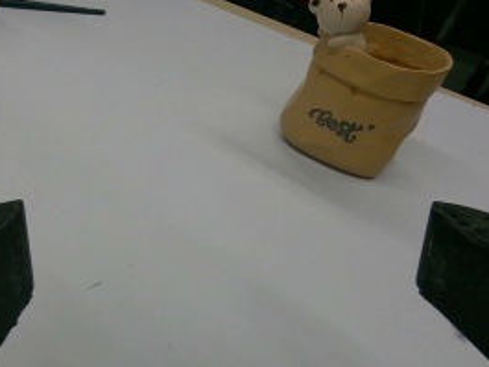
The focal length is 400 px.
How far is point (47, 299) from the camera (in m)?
0.16
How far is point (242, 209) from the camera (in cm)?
22.4
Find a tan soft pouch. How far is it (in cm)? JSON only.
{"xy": [351, 113], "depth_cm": 23.7}
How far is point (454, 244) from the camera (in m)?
0.08
